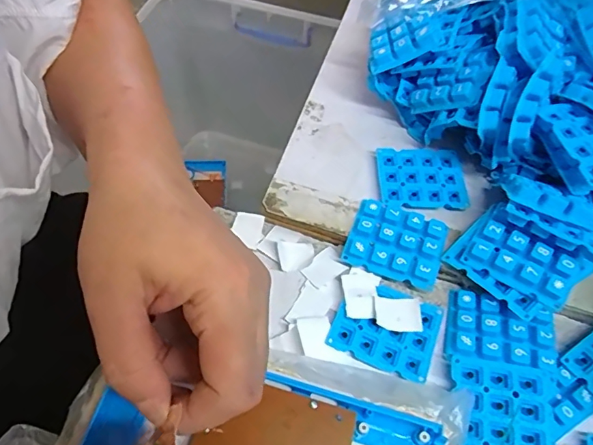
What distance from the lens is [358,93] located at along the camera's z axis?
1.299 ft

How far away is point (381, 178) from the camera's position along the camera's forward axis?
1.110 ft

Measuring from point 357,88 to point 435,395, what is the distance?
251mm

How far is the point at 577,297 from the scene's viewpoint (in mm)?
307

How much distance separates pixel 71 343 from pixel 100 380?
8.4cm

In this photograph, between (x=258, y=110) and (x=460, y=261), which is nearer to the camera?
(x=460, y=261)

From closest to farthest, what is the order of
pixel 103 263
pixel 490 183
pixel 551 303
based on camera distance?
1. pixel 103 263
2. pixel 551 303
3. pixel 490 183

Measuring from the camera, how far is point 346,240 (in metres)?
0.317

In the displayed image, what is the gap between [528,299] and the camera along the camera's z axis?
28.8 cm

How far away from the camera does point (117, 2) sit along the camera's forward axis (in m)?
0.311

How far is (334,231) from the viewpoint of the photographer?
32.0 centimetres

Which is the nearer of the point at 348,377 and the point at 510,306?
the point at 348,377

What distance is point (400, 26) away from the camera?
33.8 cm

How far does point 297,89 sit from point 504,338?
840mm

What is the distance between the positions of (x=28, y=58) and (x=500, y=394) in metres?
0.334

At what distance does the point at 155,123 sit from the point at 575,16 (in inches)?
11.09

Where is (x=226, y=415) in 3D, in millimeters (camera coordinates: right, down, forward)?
(-26, 72, 175)

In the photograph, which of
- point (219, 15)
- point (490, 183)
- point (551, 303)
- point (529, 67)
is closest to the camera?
point (551, 303)

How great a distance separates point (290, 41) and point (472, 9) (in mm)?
676

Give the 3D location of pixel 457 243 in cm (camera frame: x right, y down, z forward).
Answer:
(10.3, 1.4, 31.1)

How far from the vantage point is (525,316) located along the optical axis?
0.285 m

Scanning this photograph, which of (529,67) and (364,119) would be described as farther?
(364,119)

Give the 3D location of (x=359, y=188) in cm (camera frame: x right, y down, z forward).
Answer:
(4.5, -2.4, 33.8)
